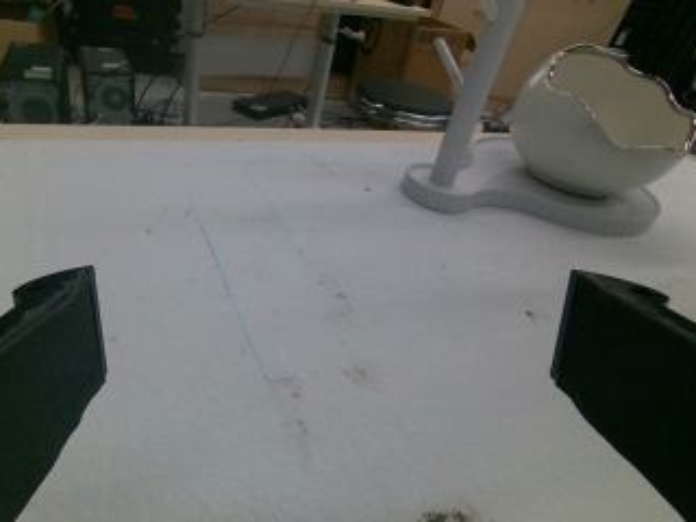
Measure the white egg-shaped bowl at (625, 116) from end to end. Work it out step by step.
Real size ≈ 12.8 cm
Edges: (538, 68), (652, 182)
Size in pixels = √((652 - 538)² + (182 - 68)²) = 161 px
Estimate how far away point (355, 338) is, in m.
0.240
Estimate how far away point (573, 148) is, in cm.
37.0
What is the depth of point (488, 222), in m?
0.367
